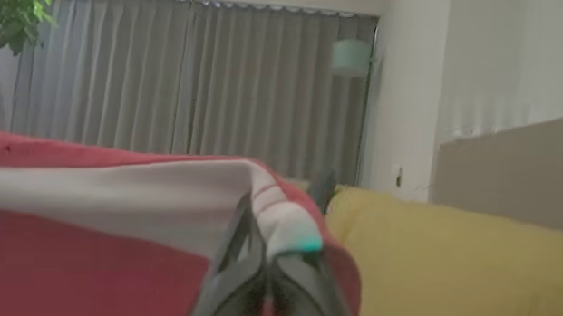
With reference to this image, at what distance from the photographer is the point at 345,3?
3.761 meters

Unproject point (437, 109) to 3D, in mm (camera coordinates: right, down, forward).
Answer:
(588, -184, 1710)

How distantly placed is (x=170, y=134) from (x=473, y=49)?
2.656 meters

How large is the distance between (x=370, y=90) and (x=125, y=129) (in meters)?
2.067

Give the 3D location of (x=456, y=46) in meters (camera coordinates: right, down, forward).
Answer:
(0.663, -0.423, 1.723)

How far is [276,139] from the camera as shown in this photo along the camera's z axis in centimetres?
376.2

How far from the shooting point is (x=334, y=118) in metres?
3.751

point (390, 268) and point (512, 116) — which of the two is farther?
point (512, 116)

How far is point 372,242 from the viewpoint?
1.037 meters

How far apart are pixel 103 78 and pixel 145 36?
0.508 meters

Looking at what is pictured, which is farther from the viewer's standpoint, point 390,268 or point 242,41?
point 242,41

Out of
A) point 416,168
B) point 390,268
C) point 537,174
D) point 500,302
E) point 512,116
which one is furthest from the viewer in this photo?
point 416,168

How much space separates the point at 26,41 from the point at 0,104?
2.532ft

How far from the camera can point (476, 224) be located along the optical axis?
675 millimetres

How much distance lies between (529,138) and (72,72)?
12.210 ft

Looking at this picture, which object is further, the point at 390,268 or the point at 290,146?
the point at 290,146

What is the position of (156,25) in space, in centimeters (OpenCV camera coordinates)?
(-107.6, -113.8, 382.9)

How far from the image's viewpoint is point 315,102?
3768 mm

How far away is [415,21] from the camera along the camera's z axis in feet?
7.649

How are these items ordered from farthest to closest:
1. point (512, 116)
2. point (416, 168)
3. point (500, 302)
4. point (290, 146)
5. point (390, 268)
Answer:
1. point (290, 146)
2. point (416, 168)
3. point (512, 116)
4. point (390, 268)
5. point (500, 302)

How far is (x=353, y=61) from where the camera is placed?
3214mm

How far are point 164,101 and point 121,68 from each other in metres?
0.475

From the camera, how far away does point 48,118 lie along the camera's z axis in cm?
379.8
